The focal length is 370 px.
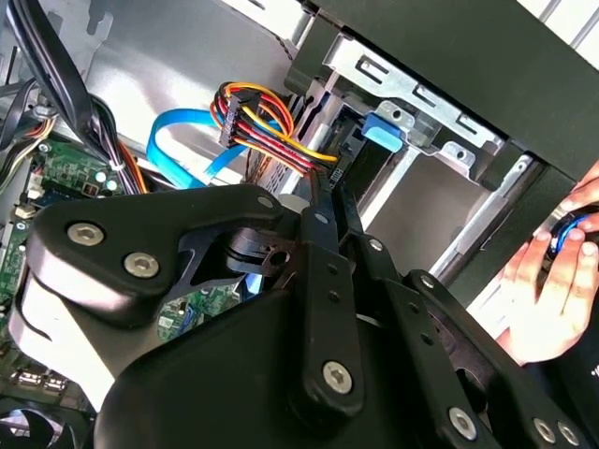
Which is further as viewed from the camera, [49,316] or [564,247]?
[564,247]

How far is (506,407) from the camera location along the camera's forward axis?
0.283ft

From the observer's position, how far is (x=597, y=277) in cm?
34.3

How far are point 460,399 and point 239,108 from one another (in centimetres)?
13.4

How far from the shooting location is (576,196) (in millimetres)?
350

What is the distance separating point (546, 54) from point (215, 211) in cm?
12.8

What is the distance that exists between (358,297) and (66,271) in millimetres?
79

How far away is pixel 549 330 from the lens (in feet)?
1.266

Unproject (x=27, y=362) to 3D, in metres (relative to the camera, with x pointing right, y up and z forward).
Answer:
(-0.257, -0.134, 0.348)

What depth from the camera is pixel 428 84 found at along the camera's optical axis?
5.33 inches

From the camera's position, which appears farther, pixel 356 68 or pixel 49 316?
pixel 356 68

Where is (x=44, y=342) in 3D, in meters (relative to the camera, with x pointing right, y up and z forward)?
(-0.052, -0.025, 0.075)

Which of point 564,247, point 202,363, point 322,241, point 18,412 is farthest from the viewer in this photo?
point 564,247

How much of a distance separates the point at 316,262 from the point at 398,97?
76 millimetres

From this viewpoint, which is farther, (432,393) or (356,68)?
(356,68)

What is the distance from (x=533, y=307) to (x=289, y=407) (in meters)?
0.404

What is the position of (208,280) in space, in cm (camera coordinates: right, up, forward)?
(-2.8, -1.8, 11.4)

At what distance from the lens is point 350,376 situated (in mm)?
68

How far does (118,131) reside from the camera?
0.290 meters

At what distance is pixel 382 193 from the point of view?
0.555 feet

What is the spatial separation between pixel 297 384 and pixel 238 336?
16 millimetres

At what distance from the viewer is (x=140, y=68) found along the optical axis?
272 millimetres

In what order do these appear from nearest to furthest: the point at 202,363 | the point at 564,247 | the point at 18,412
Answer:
1. the point at 202,363
2. the point at 18,412
3. the point at 564,247
